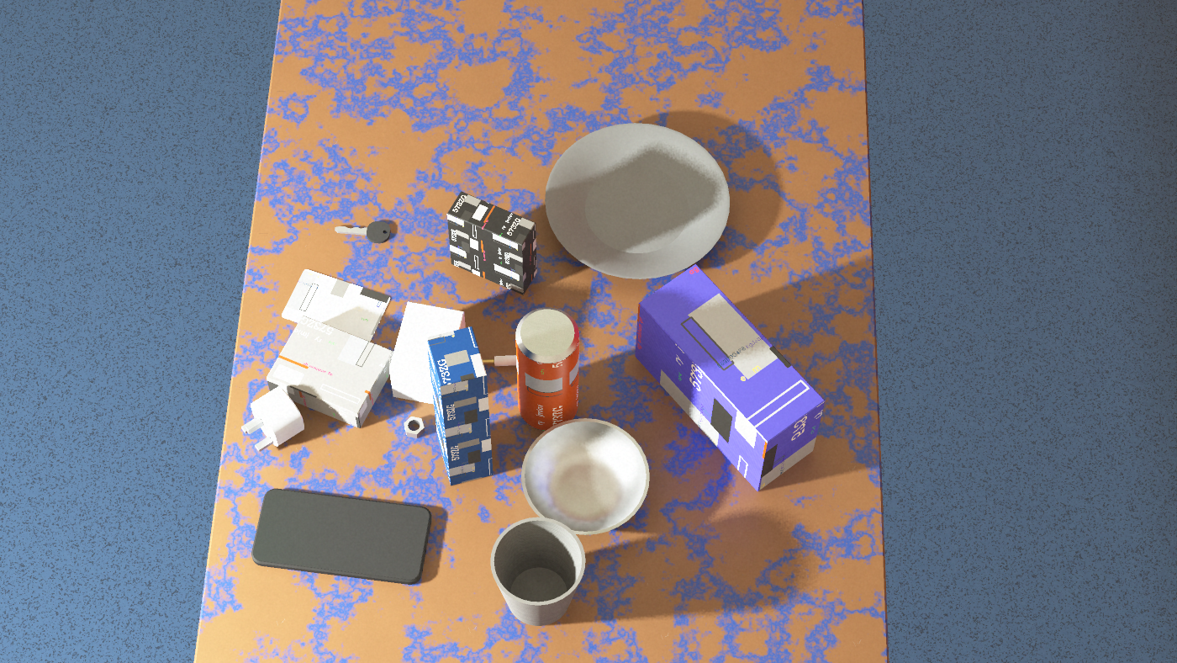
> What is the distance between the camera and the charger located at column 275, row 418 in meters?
The depth at the charger located at column 275, row 418 is 1.80 metres.
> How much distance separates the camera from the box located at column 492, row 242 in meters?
In this image, the depth of the box located at column 492, row 242 is roughly 1.86 metres.
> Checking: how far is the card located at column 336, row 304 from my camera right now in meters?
The card located at column 336, row 304 appears at a camera distance of 1.90 metres.
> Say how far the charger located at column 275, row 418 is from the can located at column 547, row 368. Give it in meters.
Going straight from the charger located at column 275, row 418 to the can located at column 547, row 368 covers 0.25 metres.
